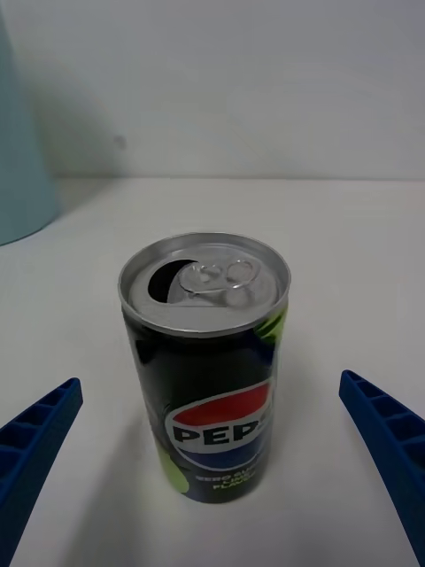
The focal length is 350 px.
> How wide is the can where the fingers would close on it?
A: 2.6 cm B: 8.3 cm C: 4.6 cm
C
> How far away from the viewer does the can sit?
A: 9.3 cm B: 4.8 cm
A
